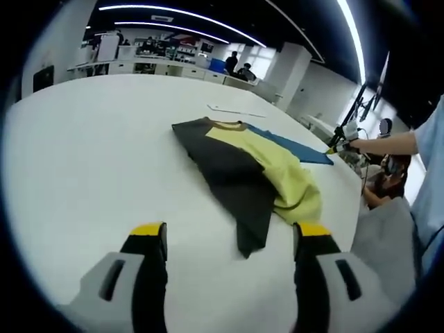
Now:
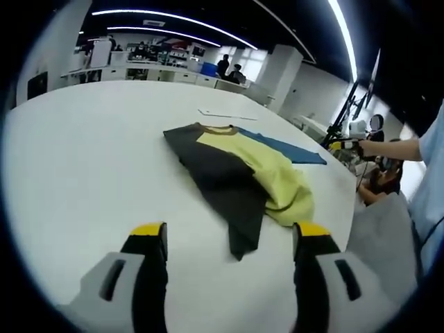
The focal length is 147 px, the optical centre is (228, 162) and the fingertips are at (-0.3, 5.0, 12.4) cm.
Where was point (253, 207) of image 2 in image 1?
[262, 204]
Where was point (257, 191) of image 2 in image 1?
[266, 189]
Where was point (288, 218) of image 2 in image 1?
[296, 217]
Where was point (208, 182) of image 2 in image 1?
[218, 176]
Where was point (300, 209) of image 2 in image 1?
[307, 208]
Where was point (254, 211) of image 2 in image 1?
[263, 208]
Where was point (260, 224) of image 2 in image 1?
[268, 222]
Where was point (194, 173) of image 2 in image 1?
[203, 168]
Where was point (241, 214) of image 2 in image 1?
[249, 211]
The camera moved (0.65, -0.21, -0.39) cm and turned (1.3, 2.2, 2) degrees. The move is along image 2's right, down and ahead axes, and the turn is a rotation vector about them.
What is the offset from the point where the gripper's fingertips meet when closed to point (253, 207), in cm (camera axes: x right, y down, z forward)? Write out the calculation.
In image 1: (262, 204)
Lens distortion: small
Corrected for the turn = (262, 204) rotated by (-1.3, -2.2, -2) degrees = (258, 206)
Parallax in x = 258 - 253 = 5 px, too small to triangulate
Depth ≈ 21.1 cm
Right of the camera ≈ 3.7 cm
Down from the camera ≈ 6.7 cm
Offset = (right, down, depth) - fingertips = (3.7, 6.7, 21.1) - (-0.3, 5.0, 12.4) = (4.0, 1.7, 8.7) cm
Would the fingertips close on that exact spot? no
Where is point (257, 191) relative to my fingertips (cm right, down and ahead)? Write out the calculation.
In image 1: (266, 189)
Lens distortion: small
Corrected for the turn = (266, 189) rotated by (-1.3, -2.2, -2) degrees = (261, 191)
Parallax in x = 261 - 257 = 4 px, too small to triangulate
Depth ≈ 23.7 cm
Right of the camera = (x - centre x) * depth / focal length = (257 - 228) * 23.7 / 147 = 4.7 cm
Down from the camera = (y - centre y) * depth / focal length = (191 - 162) * 23.7 / 147 = 4.7 cm
Offset = (right, down, depth) - fingertips = (4.7, 4.7, 23.7) - (-0.3, 5.0, 12.4) = (5.0, -0.3, 11.3) cm
Would the fingertips close on that exact spot? no
